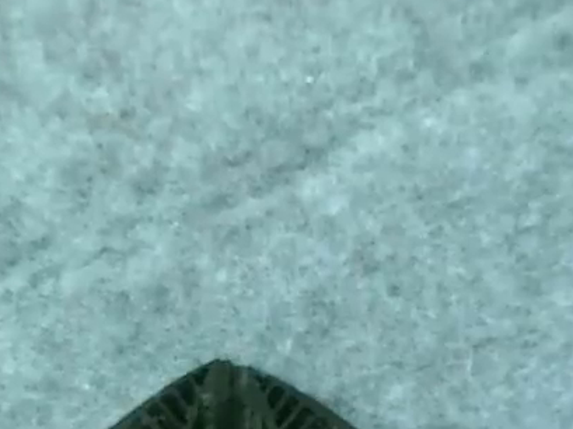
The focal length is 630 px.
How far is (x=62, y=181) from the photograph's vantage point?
4.60 inches

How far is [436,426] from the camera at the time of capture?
0.11 meters

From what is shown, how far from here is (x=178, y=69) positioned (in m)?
0.11

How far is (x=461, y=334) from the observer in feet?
0.36

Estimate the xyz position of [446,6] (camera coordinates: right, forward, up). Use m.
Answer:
(0.027, 0.110, 0.035)

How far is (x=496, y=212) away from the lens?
0.361 feet

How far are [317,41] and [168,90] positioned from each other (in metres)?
0.03

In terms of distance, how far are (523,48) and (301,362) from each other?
2.62 inches

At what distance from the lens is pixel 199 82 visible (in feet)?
0.37

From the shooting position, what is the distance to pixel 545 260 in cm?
10.9

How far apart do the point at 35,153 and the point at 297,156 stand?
0.05 metres

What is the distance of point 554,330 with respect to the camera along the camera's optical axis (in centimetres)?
11.0

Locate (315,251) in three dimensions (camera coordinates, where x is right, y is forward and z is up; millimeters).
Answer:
(5, 113, -7)

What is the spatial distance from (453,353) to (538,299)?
18 millimetres

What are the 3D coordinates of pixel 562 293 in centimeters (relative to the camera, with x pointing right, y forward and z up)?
(4.8, 10.9, -1.4)

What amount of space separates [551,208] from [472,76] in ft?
0.09

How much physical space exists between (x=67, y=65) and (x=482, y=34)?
73mm

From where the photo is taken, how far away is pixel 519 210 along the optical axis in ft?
0.36
